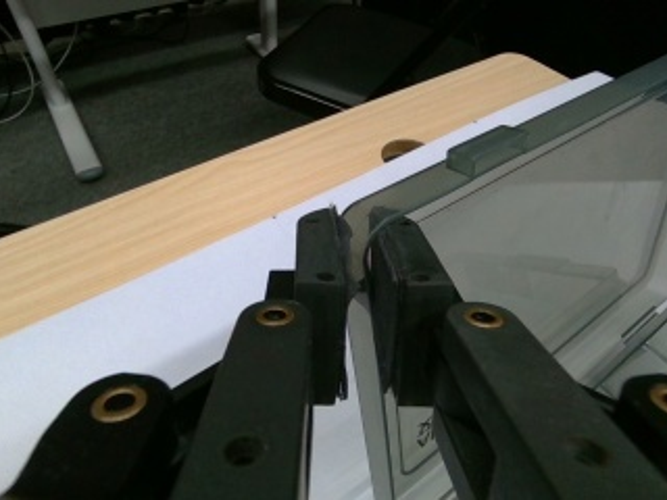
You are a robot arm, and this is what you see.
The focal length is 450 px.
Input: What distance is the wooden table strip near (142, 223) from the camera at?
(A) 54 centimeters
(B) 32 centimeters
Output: B
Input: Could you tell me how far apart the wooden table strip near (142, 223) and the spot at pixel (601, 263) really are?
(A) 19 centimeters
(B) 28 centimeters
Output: B
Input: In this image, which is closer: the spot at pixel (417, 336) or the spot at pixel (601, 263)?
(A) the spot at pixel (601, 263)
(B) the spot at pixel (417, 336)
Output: B
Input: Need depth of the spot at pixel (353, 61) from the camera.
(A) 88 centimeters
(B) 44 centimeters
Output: A
